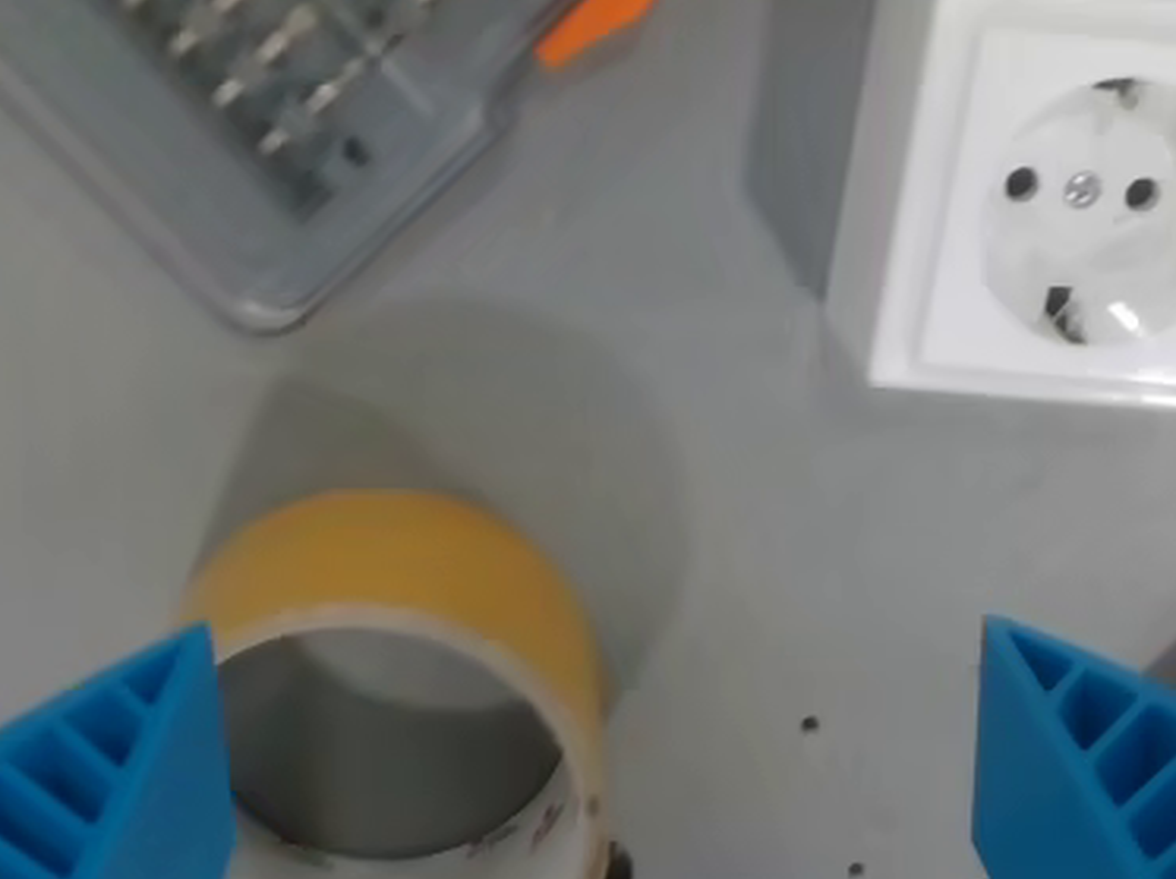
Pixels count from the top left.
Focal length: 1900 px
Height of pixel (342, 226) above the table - 0.016 metres
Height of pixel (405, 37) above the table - 0.016 metres
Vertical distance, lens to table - 0.332 metres
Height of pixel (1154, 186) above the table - 0.033 metres
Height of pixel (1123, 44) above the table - 0.048 metres
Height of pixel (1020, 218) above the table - 0.033 metres
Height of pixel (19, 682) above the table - 0.000 metres
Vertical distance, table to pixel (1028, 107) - 0.049 metres
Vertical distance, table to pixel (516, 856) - 0.019 metres
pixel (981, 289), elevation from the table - 0.050 metres
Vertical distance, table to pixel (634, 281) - 0.000 metres
